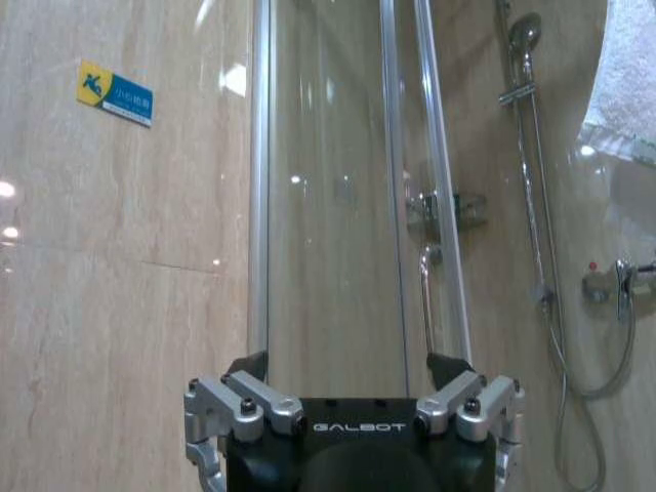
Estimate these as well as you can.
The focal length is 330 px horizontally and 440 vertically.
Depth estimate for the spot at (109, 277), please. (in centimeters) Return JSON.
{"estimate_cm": 58.5}
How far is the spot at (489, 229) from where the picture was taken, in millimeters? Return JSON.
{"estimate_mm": 1169}
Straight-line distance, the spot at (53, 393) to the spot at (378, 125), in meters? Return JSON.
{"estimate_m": 0.615}
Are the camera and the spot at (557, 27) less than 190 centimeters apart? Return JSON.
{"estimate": true}
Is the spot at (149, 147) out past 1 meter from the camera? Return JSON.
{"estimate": false}
